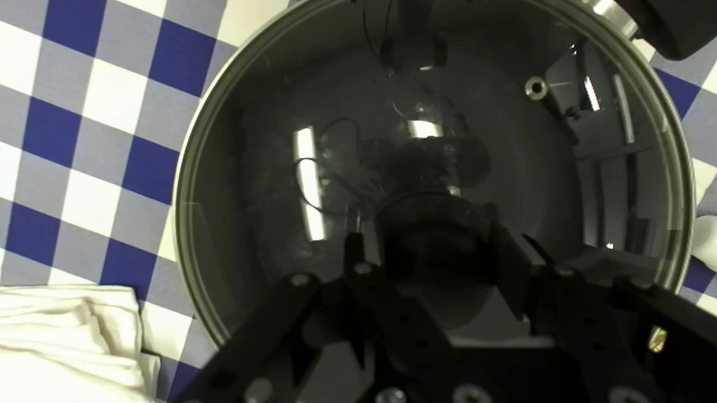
I'd like to know which is nearer the camera: pixel (215, 122) or pixel (169, 139).
Answer:
Pixel (215, 122).
What's the depth to pixel (95, 374)?
Answer:
Roughly 12.3 in.
please estimate depth for pixel (93, 309)
Answer:
Roughly 12.9 in.
Please report the distance between the lens and pixel (10, 126).
Answer:
Roughly 12.2 in.
please estimate depth for pixel (233, 103)
Answer:
Roughly 8.0 in.
